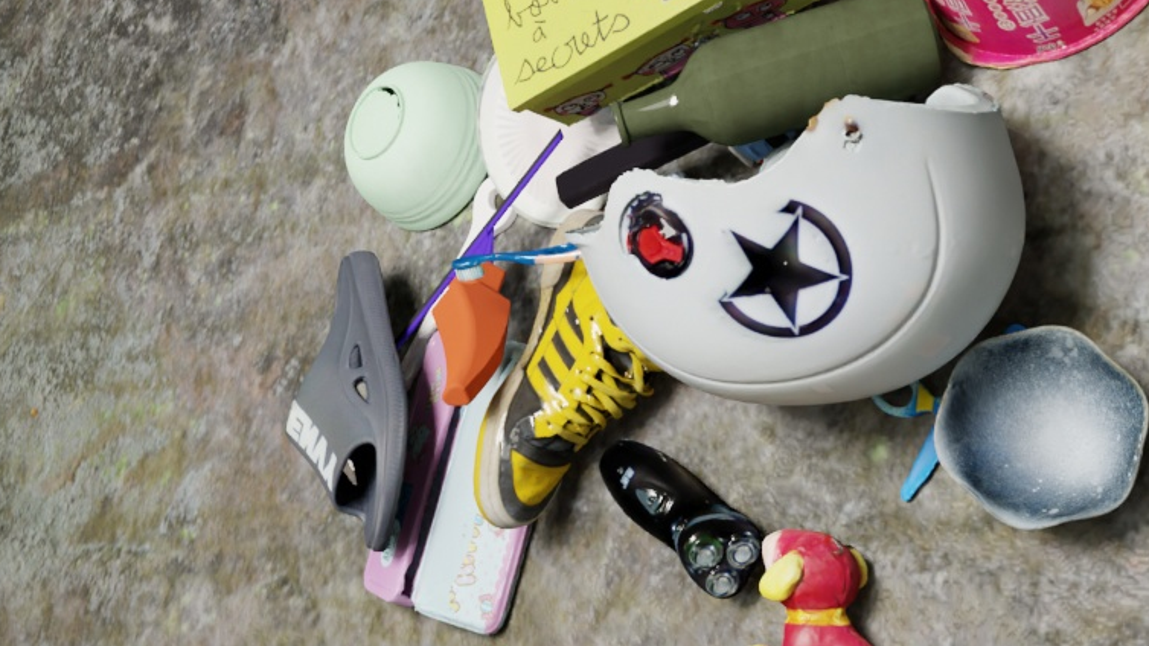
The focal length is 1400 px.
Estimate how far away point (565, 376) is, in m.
0.921
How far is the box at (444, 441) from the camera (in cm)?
105.8
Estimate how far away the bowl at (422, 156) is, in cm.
118.9
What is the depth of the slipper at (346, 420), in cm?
108.5
